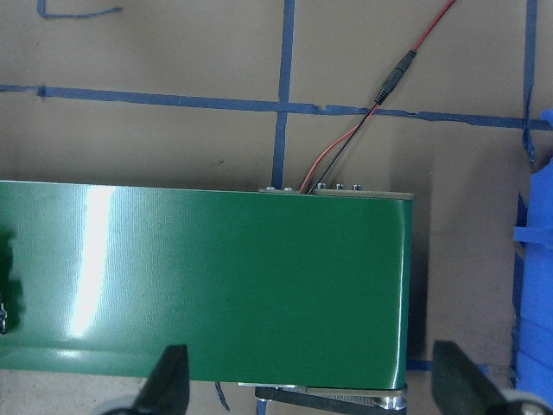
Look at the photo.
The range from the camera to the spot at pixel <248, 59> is 39.0 cm.
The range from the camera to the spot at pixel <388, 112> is 38.7 cm.
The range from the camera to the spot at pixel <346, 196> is 31.5 cm.
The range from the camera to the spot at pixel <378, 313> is 31.4 cm.
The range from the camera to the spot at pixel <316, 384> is 31.2 cm.
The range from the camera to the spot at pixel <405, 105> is 38.8 cm.
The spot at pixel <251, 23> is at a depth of 39.0 cm.
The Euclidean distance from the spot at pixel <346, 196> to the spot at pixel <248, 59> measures 17.5 cm.
